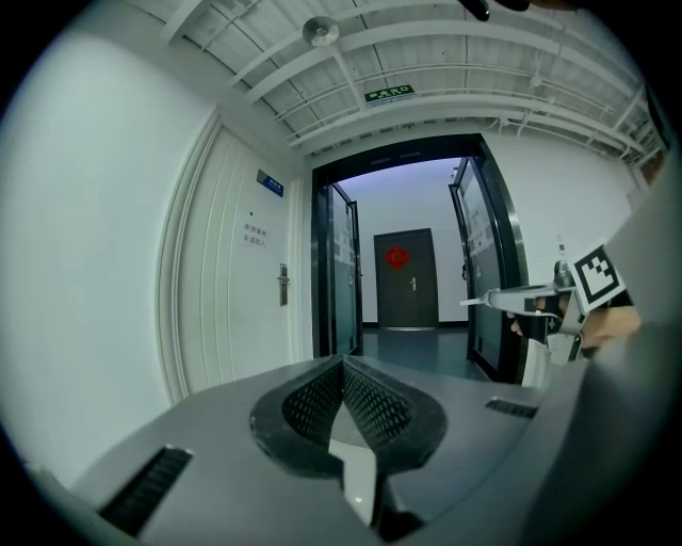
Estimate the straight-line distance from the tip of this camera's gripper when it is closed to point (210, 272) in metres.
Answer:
0.951

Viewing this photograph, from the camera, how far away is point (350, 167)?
1714mm

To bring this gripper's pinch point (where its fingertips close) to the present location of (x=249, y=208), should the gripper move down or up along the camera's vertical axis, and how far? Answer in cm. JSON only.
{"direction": "up", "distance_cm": 51.3}

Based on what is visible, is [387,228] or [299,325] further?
[387,228]

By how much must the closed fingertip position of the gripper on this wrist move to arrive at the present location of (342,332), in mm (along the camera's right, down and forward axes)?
(30, 604, 1622)

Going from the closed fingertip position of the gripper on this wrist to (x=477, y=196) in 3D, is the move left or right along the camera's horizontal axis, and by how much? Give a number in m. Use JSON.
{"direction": "right", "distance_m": 1.426}

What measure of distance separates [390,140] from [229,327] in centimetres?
225.5

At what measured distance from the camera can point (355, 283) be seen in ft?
7.229

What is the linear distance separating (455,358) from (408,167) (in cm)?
463.1

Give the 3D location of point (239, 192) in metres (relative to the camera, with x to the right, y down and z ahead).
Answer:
(-0.680, -0.552, 0.924)

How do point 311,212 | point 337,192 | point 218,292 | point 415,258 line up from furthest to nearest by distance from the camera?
1. point 415,258
2. point 337,192
3. point 311,212
4. point 218,292

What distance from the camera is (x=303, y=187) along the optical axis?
1545 mm

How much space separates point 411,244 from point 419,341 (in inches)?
87.62

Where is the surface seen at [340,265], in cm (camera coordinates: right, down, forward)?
(1.4, -9.5, 181.9)

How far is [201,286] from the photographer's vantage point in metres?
0.687

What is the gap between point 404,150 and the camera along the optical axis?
141.3 centimetres

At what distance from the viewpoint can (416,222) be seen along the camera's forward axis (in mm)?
3671

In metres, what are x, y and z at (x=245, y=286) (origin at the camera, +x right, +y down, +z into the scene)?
(-0.603, 0.084, 0.949)

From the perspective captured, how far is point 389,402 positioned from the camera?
0.062 metres

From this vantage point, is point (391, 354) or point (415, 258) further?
point (415, 258)

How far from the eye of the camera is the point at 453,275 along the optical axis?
3250 mm

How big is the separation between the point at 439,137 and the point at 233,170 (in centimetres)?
195.3

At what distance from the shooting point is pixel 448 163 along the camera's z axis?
3436mm

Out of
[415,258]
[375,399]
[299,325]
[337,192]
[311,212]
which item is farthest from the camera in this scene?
[415,258]

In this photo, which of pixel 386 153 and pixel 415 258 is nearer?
pixel 386 153

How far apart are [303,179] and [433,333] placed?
358.0 centimetres

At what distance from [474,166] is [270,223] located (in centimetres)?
202.6
